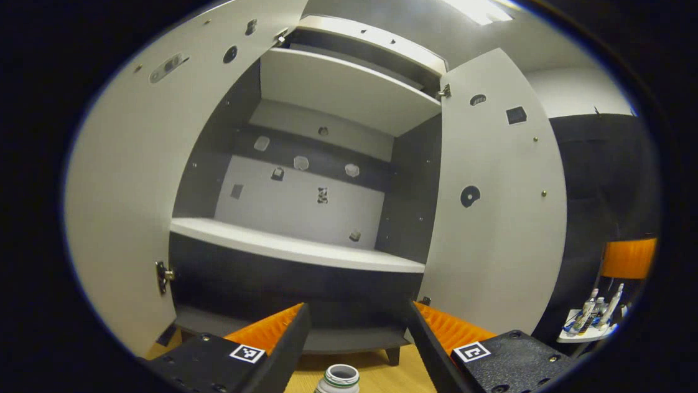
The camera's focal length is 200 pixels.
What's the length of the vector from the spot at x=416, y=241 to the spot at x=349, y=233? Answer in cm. I'd say 23.9 cm.
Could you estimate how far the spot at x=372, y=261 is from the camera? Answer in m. 0.334 m.
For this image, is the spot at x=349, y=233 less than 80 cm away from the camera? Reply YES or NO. YES.
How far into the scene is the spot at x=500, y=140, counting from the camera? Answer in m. The spot at x=500, y=140 sits about 0.263 m away.
